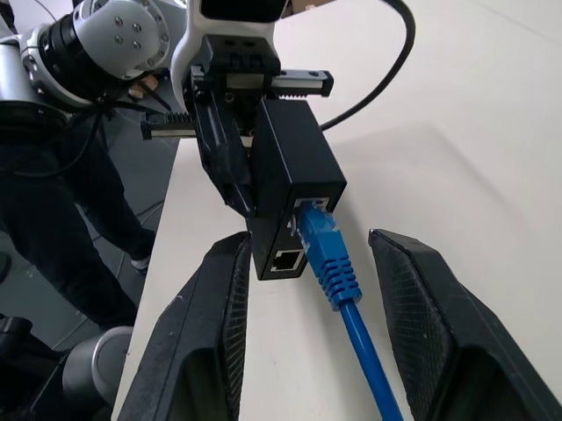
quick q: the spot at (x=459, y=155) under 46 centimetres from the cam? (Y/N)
Y.

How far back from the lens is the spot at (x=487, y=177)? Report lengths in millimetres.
Roughly 247 millimetres.

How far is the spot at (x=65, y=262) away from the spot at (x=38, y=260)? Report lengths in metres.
Roughly 0.058 metres.

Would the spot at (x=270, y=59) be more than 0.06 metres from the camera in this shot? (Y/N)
Y.

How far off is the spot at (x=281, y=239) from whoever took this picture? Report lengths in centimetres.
Roughly 12.5 centimetres.

